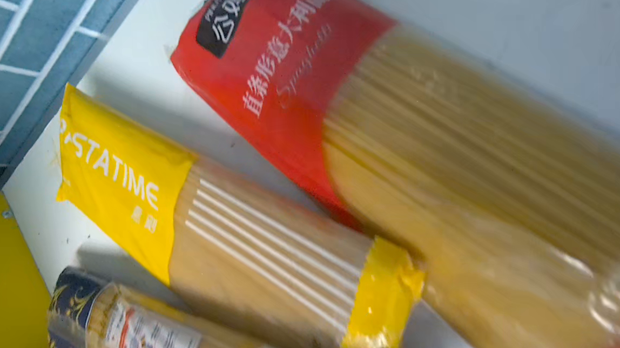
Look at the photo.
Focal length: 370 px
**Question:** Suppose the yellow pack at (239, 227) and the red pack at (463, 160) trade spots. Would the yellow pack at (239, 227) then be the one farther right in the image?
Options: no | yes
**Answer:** yes

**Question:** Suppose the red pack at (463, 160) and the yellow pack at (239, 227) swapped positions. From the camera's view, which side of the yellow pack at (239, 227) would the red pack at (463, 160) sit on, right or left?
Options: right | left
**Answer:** left

